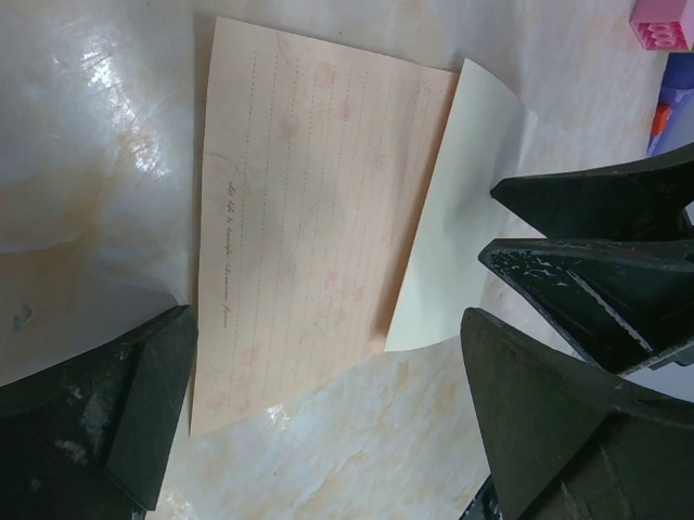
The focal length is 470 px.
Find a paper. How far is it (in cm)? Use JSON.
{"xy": [328, 113], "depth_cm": 16.8}
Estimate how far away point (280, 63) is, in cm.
14.7
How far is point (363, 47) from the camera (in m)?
0.170
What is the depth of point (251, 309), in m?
0.173
